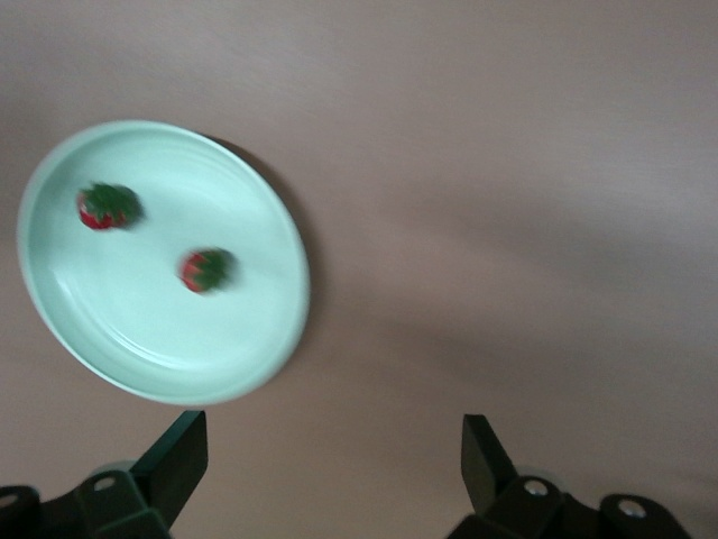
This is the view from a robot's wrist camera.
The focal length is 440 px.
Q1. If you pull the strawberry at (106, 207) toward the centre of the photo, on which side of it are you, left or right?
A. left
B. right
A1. B. right

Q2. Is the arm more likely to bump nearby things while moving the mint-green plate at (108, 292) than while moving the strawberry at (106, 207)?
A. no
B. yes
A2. B. yes

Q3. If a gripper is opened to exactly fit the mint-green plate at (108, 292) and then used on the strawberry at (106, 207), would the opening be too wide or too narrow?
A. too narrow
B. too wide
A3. B. too wide

